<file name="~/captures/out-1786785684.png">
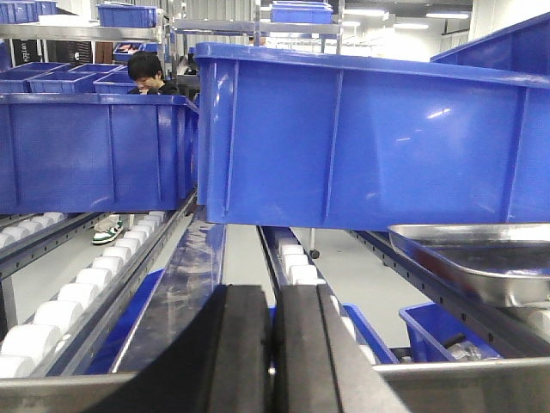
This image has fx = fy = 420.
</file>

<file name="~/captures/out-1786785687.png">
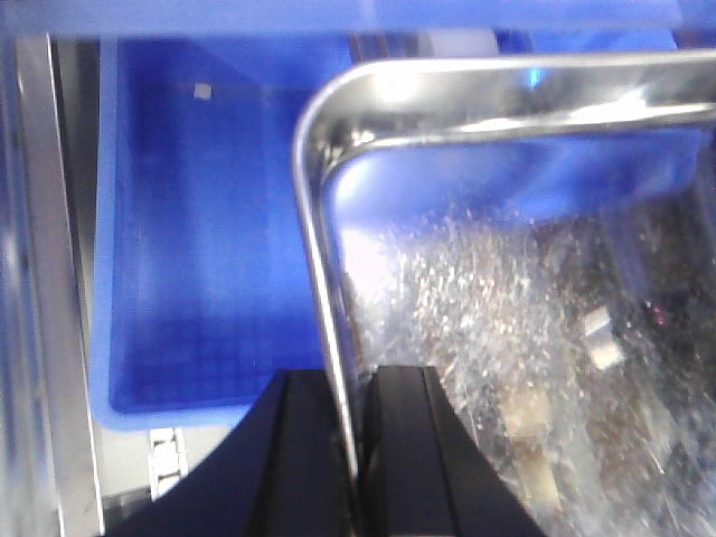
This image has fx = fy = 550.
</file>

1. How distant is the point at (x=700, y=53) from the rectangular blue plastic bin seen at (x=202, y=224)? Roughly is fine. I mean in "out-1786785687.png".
about 56 cm
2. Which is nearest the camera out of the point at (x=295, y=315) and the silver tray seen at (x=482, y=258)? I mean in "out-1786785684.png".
the point at (x=295, y=315)
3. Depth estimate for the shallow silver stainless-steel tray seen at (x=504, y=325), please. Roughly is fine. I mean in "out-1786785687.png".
about 17 cm
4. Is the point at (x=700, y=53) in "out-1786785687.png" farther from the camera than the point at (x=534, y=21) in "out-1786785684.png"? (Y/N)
N
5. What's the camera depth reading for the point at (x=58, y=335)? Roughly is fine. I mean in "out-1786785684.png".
about 28 cm
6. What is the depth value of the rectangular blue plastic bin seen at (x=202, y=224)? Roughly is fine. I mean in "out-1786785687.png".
about 65 cm
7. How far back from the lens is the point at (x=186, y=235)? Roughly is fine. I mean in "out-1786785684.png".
about 39 cm
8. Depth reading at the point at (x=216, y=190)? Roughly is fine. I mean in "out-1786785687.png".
about 67 cm
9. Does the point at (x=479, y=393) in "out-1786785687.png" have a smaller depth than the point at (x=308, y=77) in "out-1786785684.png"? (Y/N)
Y
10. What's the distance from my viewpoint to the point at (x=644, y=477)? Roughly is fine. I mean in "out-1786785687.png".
about 17 cm
